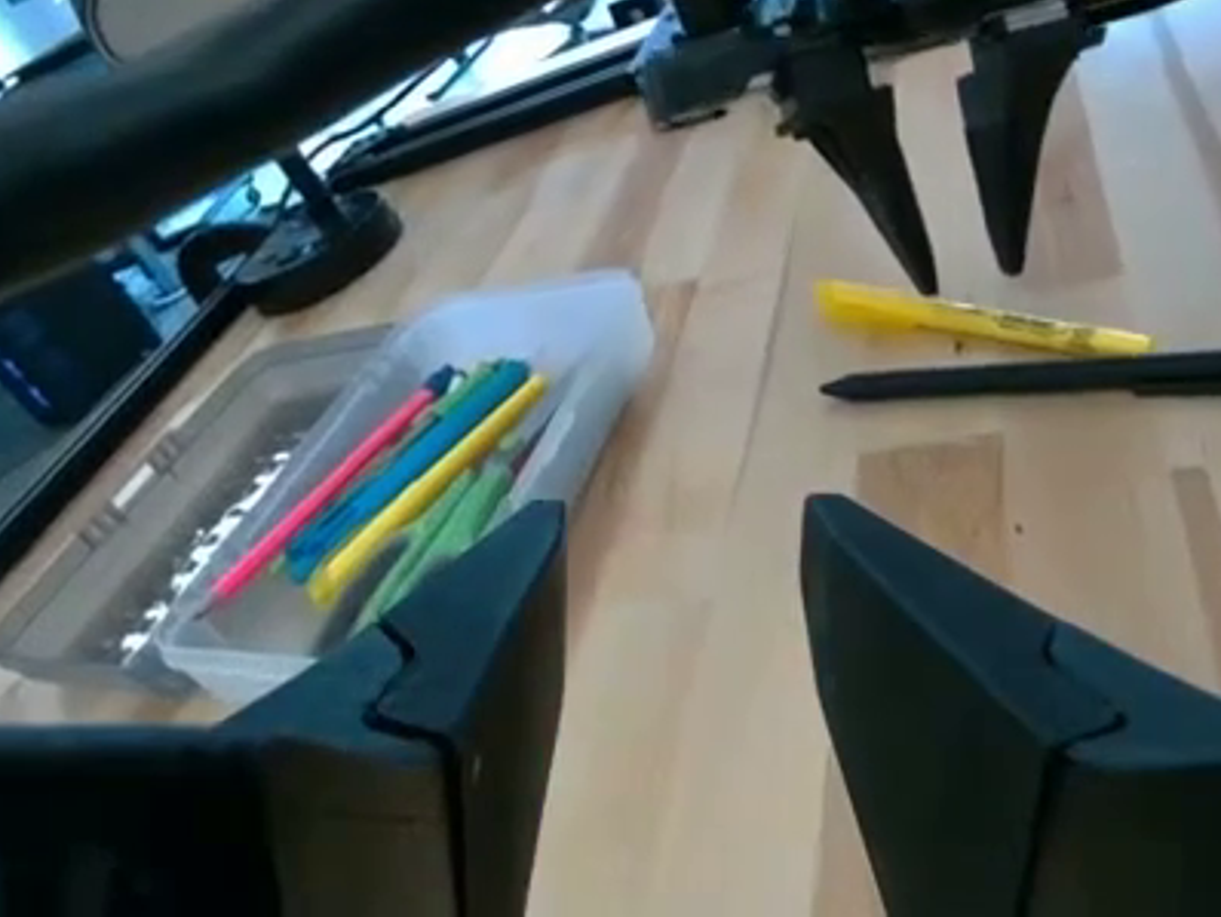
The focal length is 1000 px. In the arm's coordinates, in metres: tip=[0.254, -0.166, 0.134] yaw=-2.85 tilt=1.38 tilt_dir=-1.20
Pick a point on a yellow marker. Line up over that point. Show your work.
Yellow marker: pixel (983, 326)
Where the gripper would land: below the picture
Gap right in the picture ≈ 0.079 m
Gap up in the picture ≈ 0.225 m
Picture right, in the arm's axes = (cos(yaw), sin(yaw)) = (cos(-2.85), sin(-2.85)) = (-0.958, -0.287)
Picture up, in the arm's axes = (-sin(yaw), cos(yaw)) = (0.287, -0.958)
Move = gap right × picture right + gap up × picture up = 0.079 × (-0.958, -0.287) + 0.225 × (0.287, -0.958) = (-0.011, -0.238) m
New position = tip + move = (0.254, -0.166) + (-0.011, -0.238) = (0.243, -0.404) m
Distance to move = √((-0.011)² + (-0.238)²) = 0.238 m
Already lined up (within 0.02 m)? 0.238 ≥ 0.02, so no
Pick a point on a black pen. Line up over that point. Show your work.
Black pen: pixel (1053, 378)
Where the gripper would land: below the picture
Gap right in the picture ≈ 0.089 m
Gap up in the picture ≈ 0.186 m
Picture right, in the arm's axes = (cos(yaw), sin(yaw)) = (cos(-2.85), sin(-2.85)) = (-0.958, -0.287)
Picture up, in the arm's axes = (-sin(yaw), cos(yaw)) = (0.287, -0.958)
Move = gap right × picture right + gap up × picture up = 0.089 × (-0.958, -0.287) + 0.186 × (0.287, -0.958) = (-0.032, -0.204) m
New position = tip + move = (0.254, -0.166) + (-0.032, -0.204) = (0.222, -0.370) m
Distance to move = √((-0.032)² + (-0.204)²) = 0.206 m
Already lined up (within 0.02 m)? 0.206 ≥ 0.02, so no
